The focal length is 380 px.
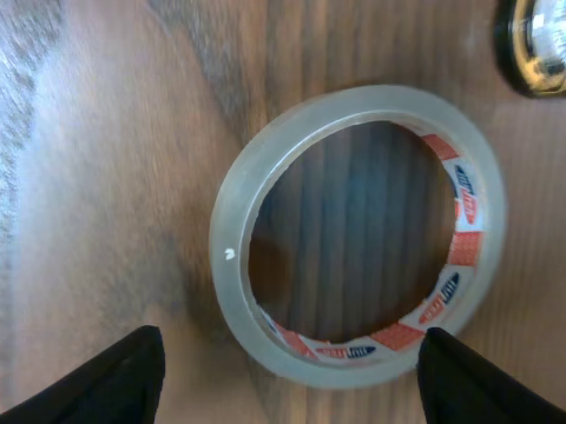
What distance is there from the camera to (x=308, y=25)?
10.1 centimetres

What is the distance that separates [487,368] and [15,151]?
112 mm

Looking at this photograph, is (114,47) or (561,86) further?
(561,86)

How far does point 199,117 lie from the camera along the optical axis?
99 mm

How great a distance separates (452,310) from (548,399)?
9.4 centimetres

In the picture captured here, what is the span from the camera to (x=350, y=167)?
11.5 centimetres

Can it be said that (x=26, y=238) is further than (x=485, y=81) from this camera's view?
No

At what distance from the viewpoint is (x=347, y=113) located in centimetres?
10.2

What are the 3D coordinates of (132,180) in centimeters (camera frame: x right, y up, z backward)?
(-3.9, 0.8, -9.9)

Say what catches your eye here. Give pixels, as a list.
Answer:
- clear tape roll (232, 254)

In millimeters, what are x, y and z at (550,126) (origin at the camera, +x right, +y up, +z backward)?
(94, 30, -132)

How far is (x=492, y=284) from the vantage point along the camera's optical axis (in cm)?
14.4

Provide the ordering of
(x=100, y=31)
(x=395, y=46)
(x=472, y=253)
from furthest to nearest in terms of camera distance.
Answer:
(x=472, y=253) → (x=395, y=46) → (x=100, y=31)

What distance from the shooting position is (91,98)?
9.1cm

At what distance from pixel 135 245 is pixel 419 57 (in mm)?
97

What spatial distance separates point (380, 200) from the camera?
12.1cm

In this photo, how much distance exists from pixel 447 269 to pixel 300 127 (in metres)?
0.077

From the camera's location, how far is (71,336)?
0.105 metres
